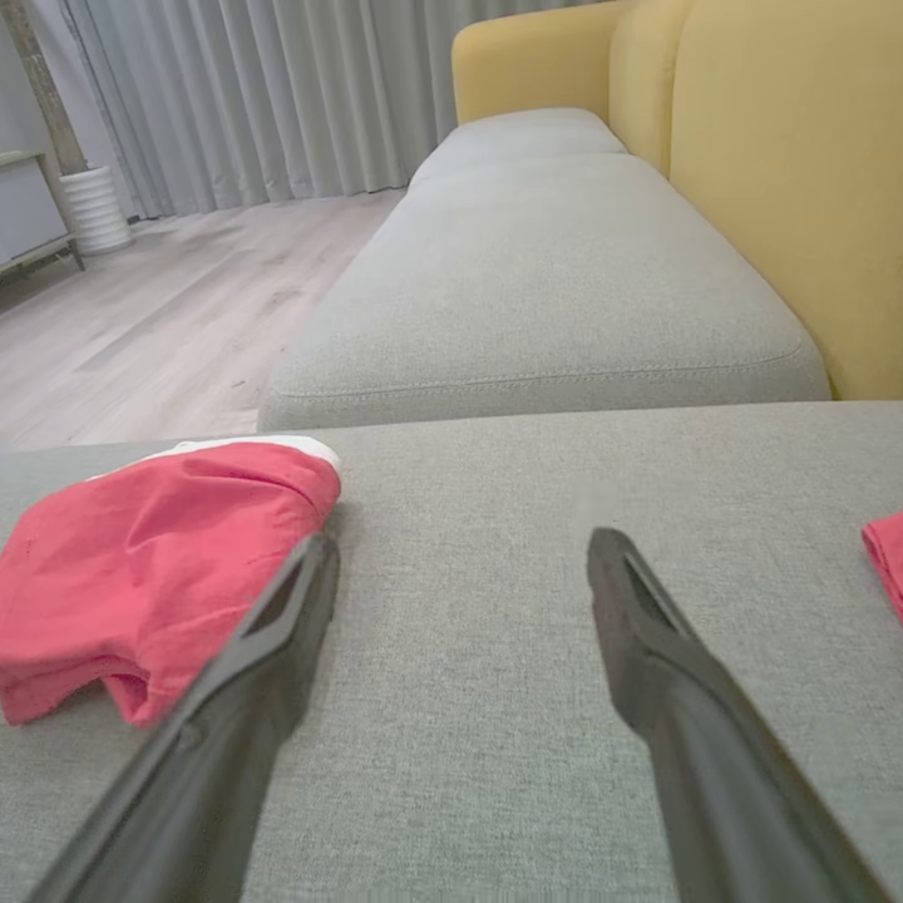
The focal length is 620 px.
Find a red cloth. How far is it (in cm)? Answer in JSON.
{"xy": [143, 556], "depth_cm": 25.9}
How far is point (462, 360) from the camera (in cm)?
58.6
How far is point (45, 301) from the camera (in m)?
2.354
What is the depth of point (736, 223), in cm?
86.1
